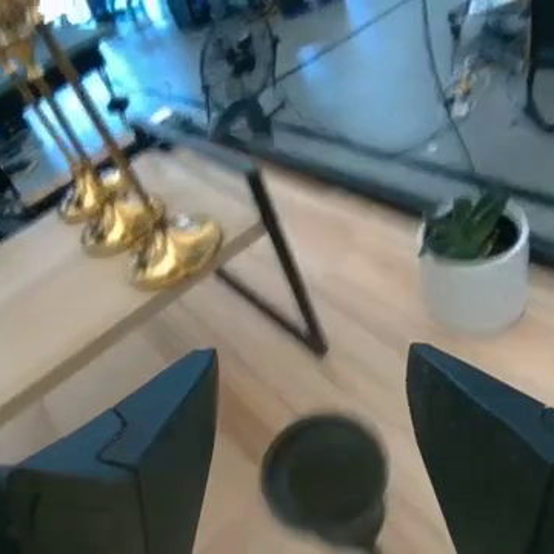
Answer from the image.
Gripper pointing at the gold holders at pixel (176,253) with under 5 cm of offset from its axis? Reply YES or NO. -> NO
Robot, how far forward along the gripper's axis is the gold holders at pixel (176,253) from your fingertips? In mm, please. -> roughly 194 mm
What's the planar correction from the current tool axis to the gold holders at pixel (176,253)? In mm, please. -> left 69 mm and down 36 mm
